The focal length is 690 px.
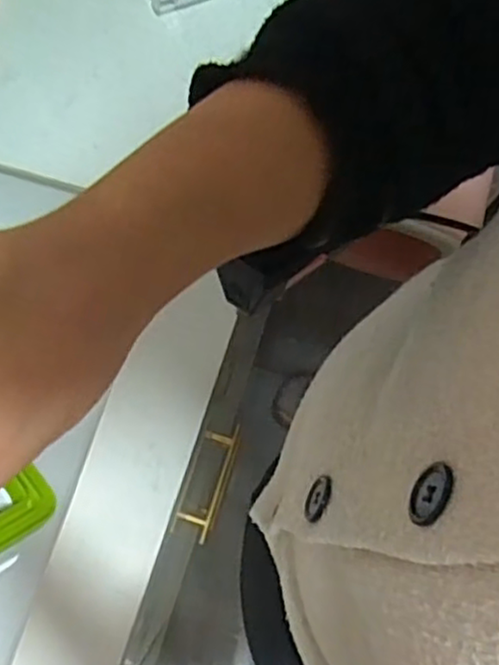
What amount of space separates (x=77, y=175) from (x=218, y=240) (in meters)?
0.44

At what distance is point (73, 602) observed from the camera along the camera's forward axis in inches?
21.27

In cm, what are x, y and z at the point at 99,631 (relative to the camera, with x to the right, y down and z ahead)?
(-11.4, 22.5, 53.0)

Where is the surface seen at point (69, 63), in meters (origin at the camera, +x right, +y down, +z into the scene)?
(-0.167, -0.250, 0.622)

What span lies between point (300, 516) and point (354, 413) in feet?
0.17

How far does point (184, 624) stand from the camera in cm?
135.0

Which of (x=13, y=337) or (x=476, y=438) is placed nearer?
(x=13, y=337)

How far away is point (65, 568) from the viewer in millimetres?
549

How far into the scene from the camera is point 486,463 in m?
0.21

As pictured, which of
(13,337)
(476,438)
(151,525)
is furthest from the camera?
(151,525)

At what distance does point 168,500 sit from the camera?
21.78 inches

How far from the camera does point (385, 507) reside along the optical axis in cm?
25.0

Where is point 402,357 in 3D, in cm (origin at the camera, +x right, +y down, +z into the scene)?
(6.2, 1.0, 28.7)

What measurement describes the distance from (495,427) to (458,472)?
0.02 metres

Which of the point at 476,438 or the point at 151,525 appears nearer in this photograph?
the point at 476,438

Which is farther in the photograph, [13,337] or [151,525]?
[151,525]

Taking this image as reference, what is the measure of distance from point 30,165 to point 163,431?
0.27m

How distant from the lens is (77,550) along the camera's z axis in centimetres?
55.4

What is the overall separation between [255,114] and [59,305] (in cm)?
9.6

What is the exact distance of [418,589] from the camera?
0.724ft

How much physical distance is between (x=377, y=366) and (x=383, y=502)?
0.259ft

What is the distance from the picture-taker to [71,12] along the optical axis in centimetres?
64.2

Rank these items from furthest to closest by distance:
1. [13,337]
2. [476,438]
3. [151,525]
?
1. [151,525]
2. [476,438]
3. [13,337]
